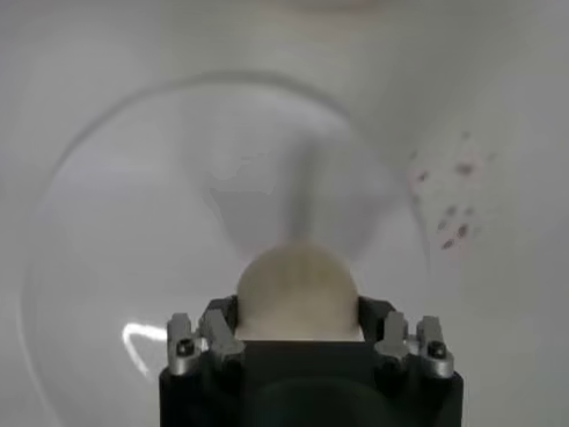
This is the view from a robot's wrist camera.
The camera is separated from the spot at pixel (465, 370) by 32.1 cm.
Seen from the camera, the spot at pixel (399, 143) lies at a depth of 32.9 cm.
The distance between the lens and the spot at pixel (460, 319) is 32.3 cm.
